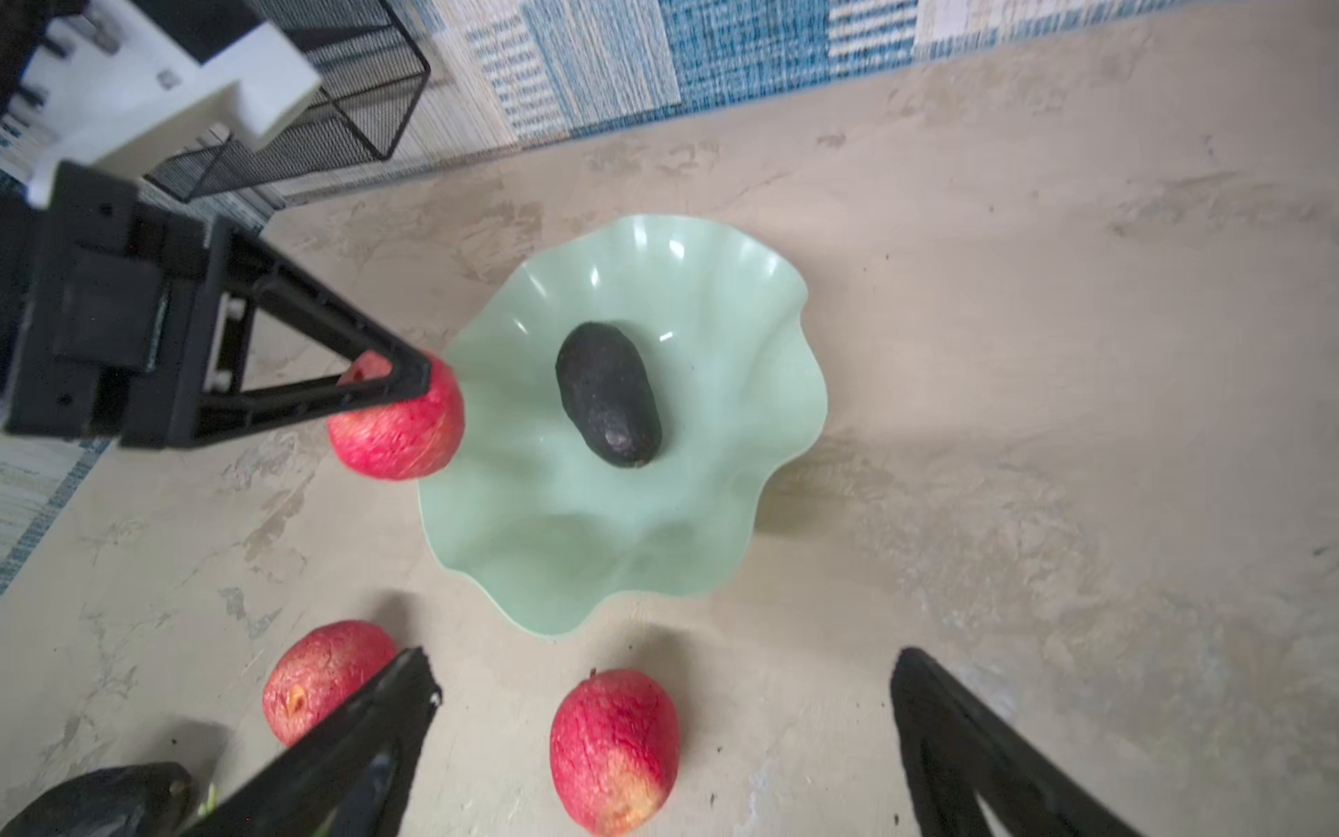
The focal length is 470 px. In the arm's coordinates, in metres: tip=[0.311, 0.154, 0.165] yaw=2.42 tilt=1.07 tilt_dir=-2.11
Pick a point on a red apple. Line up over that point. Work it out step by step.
Red apple: at (405, 434)
Where the gripper would land: (760, 712)
Error right in the picture ≈ -0.118 m
Error up in the picture ≈ 0.090 m
Picture right, in the arm's axes = (cos(yaw), sin(yaw)) = (cos(2.42), sin(2.42)) = (-0.751, 0.661)
Picture up, in the arm's axes = (-sin(yaw), cos(yaw)) = (-0.661, -0.751)
Move = error right × picture right + error up × picture up = -0.118 × (-0.751, 0.661) + 0.090 × (-0.661, -0.751) = (0.029, -0.146) m
New position = tip + move = (0.311, 0.154) + (0.029, -0.146) = (0.340, 0.008) m
Length of the move = √(0.029² + (-0.146)²) = 0.149 m
Lined up before the move (within 0.02 m)? 0.149 ≥ 0.02, so no
